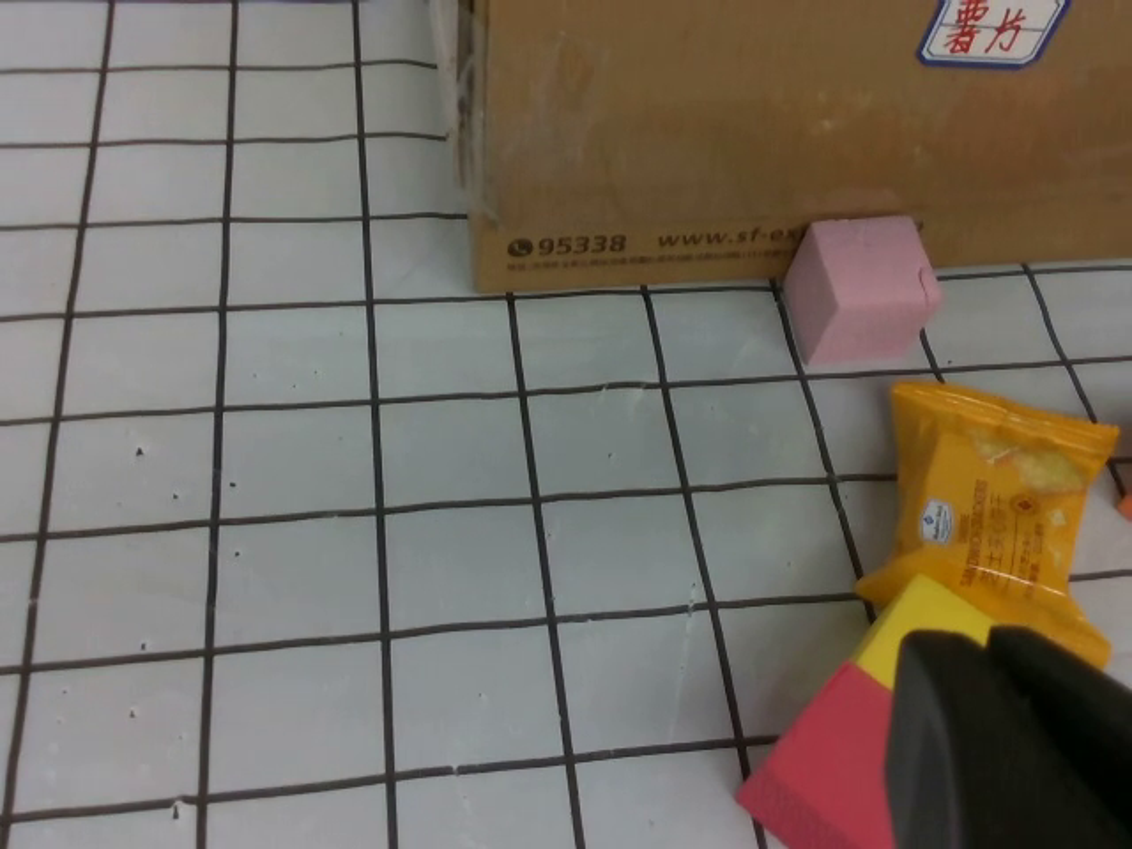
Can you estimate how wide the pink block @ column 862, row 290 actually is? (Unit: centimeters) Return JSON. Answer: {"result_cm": 5.2}
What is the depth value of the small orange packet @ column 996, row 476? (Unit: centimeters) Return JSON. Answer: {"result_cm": 33.5}
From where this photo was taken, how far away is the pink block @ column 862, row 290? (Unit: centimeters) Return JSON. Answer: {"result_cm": 36.1}
